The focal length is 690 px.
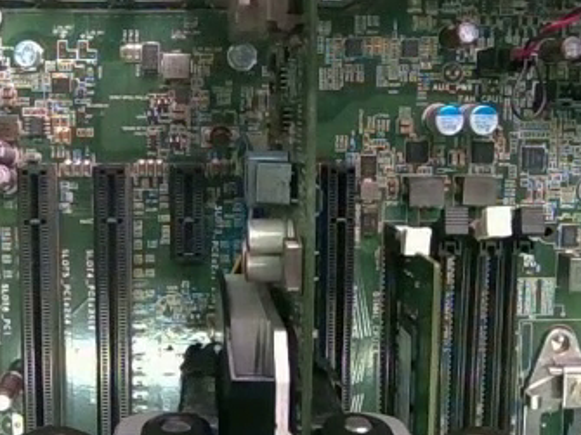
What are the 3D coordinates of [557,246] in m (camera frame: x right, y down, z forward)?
(0.076, 0.008, 0.206)

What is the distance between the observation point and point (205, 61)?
18.4cm

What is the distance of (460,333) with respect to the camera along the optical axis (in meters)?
0.20

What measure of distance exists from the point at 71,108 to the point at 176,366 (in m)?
0.08

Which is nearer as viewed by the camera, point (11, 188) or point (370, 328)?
point (11, 188)

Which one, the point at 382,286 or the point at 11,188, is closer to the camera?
the point at 11,188

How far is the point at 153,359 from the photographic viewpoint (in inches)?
7.64

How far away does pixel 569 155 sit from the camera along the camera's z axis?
20.2cm

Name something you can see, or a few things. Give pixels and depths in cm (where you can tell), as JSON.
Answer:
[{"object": "gpu", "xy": [257, 366]}, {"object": "motherboard", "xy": [97, 82], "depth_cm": 18.1}]

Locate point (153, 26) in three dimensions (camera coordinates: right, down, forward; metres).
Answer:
(-0.037, -0.052, 0.180)

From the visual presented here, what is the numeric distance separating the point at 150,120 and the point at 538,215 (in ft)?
0.35

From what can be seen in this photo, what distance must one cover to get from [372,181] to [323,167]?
0.01 metres

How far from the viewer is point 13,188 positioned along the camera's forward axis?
18.0 centimetres

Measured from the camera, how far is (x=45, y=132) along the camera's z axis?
18.1cm

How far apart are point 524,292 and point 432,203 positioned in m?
0.04

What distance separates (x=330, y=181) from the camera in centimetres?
18.8

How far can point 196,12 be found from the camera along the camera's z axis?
0.595ft
